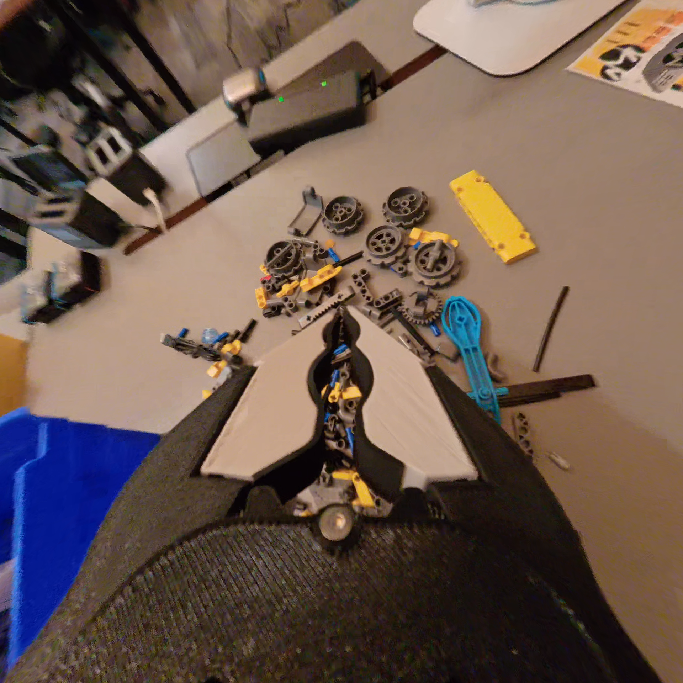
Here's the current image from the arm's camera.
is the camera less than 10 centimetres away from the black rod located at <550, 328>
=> no
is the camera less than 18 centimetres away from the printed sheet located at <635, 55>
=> no
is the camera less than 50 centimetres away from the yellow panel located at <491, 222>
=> yes
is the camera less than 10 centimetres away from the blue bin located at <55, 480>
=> no
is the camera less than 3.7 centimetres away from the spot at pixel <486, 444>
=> no
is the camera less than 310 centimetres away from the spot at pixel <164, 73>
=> yes
